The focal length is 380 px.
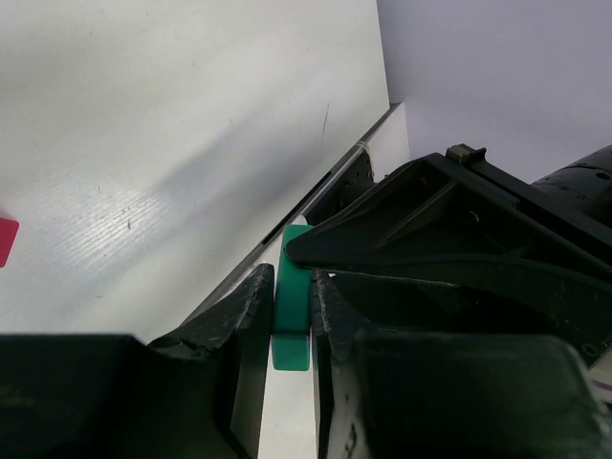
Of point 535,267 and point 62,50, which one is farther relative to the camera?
point 62,50

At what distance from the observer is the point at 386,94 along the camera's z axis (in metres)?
0.690

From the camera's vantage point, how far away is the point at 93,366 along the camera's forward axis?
3.2 centimetres

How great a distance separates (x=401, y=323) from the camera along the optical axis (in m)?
0.173

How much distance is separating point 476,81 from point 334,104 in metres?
0.293

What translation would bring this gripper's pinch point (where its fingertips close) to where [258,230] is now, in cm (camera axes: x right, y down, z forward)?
(-4.8, -1.9, 28.1)

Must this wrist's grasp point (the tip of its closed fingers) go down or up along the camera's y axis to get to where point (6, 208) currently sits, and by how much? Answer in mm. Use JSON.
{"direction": "up", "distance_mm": 31}

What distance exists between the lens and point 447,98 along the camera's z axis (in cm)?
69.2

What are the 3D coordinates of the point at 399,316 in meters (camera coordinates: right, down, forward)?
(0.044, 0.039, 0.175)

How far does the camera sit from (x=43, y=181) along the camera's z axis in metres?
0.241

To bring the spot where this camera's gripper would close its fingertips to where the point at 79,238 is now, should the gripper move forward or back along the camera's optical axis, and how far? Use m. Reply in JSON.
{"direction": "forward", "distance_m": 0.115}

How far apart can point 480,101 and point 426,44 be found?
0.461 feet

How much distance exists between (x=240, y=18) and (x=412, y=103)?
0.455 metres

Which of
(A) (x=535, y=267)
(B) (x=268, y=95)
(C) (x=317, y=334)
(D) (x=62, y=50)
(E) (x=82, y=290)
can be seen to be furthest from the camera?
(B) (x=268, y=95)

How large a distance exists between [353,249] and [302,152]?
34.7cm

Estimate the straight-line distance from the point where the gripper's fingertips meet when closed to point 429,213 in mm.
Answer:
66

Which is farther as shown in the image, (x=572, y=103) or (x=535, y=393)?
(x=572, y=103)

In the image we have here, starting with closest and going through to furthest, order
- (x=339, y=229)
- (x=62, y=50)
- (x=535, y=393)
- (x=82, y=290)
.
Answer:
(x=535, y=393) < (x=339, y=229) < (x=62, y=50) < (x=82, y=290)

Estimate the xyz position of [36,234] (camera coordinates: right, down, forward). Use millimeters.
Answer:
(-175, 1, 241)

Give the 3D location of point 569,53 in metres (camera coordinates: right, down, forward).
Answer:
(0.398, -0.272, 0.561)

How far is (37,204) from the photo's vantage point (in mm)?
240

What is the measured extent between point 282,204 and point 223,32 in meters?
0.196

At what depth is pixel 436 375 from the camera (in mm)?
32

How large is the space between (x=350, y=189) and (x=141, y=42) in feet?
1.168

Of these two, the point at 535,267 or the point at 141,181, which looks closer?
the point at 535,267

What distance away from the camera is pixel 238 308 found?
0.098 m

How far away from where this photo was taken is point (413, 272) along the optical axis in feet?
0.485
